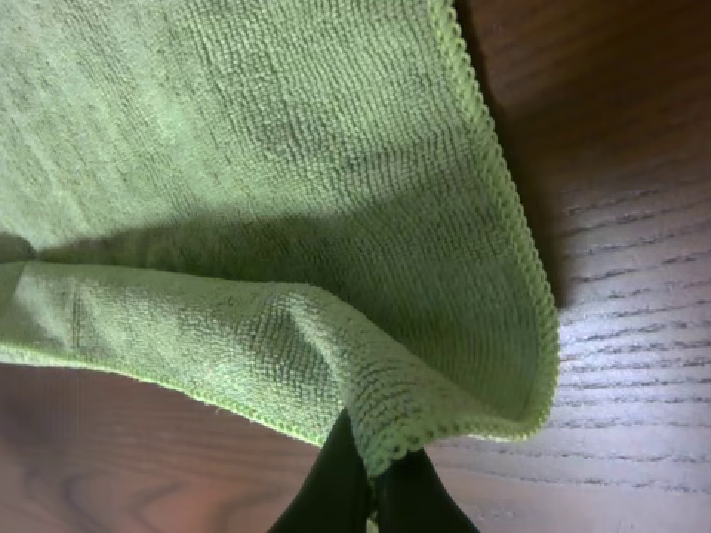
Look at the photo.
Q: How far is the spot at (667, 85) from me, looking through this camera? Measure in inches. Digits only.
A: 3.4
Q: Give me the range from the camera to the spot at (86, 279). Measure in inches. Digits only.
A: 7.6
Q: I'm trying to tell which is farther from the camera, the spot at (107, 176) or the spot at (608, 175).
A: spot at (107, 176)
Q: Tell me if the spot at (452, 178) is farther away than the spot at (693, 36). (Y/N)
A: Y.
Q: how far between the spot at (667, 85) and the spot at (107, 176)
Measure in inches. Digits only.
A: 6.6
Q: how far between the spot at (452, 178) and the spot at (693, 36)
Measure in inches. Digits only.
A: 2.0
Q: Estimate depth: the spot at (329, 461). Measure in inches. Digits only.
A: 2.7
